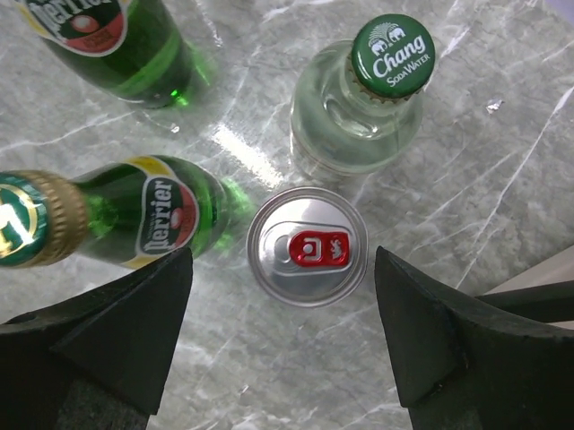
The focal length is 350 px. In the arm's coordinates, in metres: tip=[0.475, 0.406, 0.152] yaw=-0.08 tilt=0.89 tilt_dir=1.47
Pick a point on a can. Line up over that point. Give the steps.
Can: at (308, 241)
Going straight down, the gripper lands at: (281, 256)
Error right in the picture ~ 0.011 m
Error up in the picture ~ 0.007 m
Picture right, in the arm's axes = (cos(yaw), sin(yaw)) = (cos(-0.08), sin(-0.08)) = (0.997, -0.080)
Picture up, in the arm's axes = (-sin(yaw), cos(yaw)) = (0.080, 0.997)
Move = error right * picture right + error up * picture up = 0.011 * (0.997, -0.080) + 0.007 * (0.080, 0.997) = (0.012, 0.006) m
Target = tip + move = (0.475, 0.406) + (0.012, 0.006) = (0.487, 0.412) m
Length of the move = sqrt(0.012**2 + 0.006**2) = 0.013 m
Lined up before moving (within 0.02 m)? 0.013 < 0.02, so yes
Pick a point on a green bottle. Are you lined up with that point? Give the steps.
Green bottle: at (136, 210)
Going straight down, the gripper lands at: (281, 256)
Error right in the picture ~ -0.056 m
Error up in the picture ~ 0.020 m
Picture right, in the arm's axes = (cos(yaw), sin(yaw)) = (cos(-0.08), sin(-0.08)) = (0.997, -0.080)
Picture up, in the arm's axes = (-sin(yaw), cos(yaw)) = (0.080, 0.997)
Move = error right * picture right + error up * picture up = -0.056 * (0.997, -0.080) + 0.020 * (0.080, 0.997) = (-0.054, 0.024) m
Target = tip + move = (0.475, 0.406) + (-0.054, 0.024) = (0.421, 0.430) m
Length of the move = sqrt((-0.054)**2 + 0.024**2) = 0.059 m
Lined up (within 0.02 m)? 0.059 >= 0.02, so no
